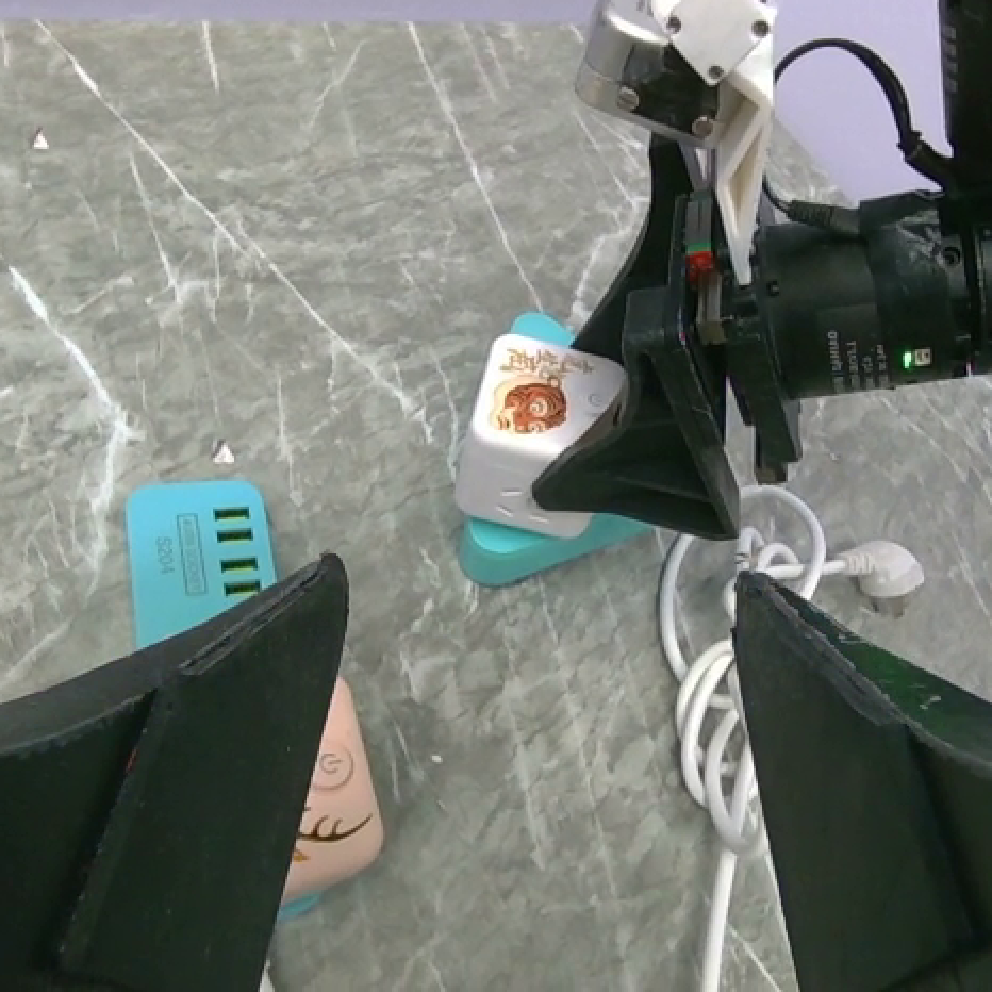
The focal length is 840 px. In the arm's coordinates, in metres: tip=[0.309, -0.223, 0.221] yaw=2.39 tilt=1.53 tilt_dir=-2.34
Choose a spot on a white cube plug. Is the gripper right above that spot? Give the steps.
White cube plug: at (543, 394)
Spot straight below the gripper: (384, 776)
Error right in the picture: about 0.035 m
Error up in the picture: about 0.142 m
Picture right, in the arm's axes = (cos(yaw), sin(yaw)) = (cos(2.39), sin(2.39)) = (-0.731, 0.683)
Picture up, in the arm's axes = (-sin(yaw), cos(yaw)) = (-0.683, -0.731)
Move = error right * picture right + error up * picture up = 0.035 * (-0.731, 0.683) + 0.142 * (-0.683, -0.731) = (-0.123, -0.080) m
New position = tip + move = (0.309, -0.223) + (-0.123, -0.080) = (0.186, -0.303) m
Length of the move = sqrt((-0.123)^2 + (-0.080)^2) = 0.147 m
Lined up (within 0.02 m)? 0.147 >= 0.02, so no
